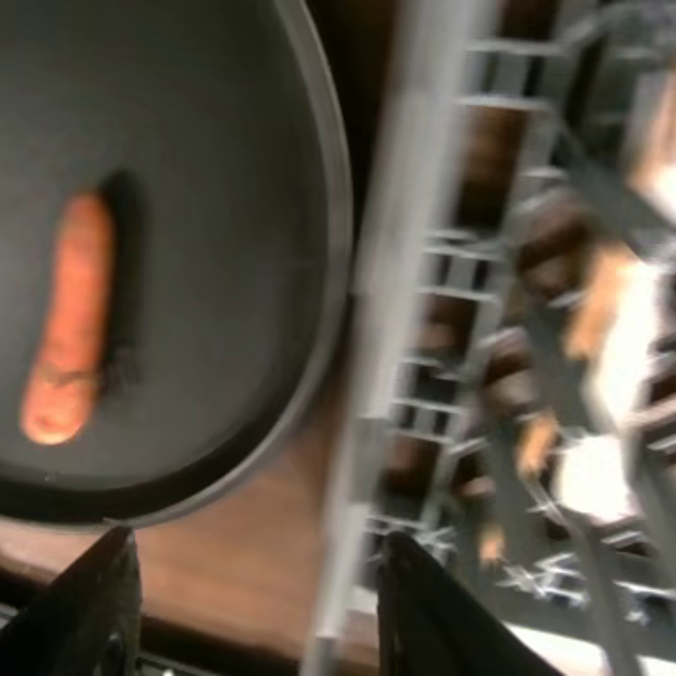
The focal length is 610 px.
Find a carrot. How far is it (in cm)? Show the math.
Pixel: (61, 387)
Edges: (48, 315), (103, 326)
Apparent size = √((103 − 48)² + (326 − 315)²) = 56 px
Physical size ≈ 2.5 cm
Distance = focal length × physical size ÷ apparent size = 610 × 2.5 ÷ 56 = 27.2 cm
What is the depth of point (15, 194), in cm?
26.9
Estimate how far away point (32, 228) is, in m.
0.28
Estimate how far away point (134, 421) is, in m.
0.32
